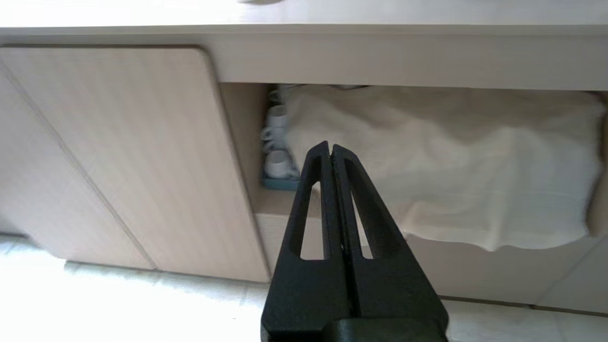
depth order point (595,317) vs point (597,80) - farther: point (595,317)
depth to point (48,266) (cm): 128.4
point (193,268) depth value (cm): 113.8
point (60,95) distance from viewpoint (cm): 66.5
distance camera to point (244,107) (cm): 74.9
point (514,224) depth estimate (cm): 79.3
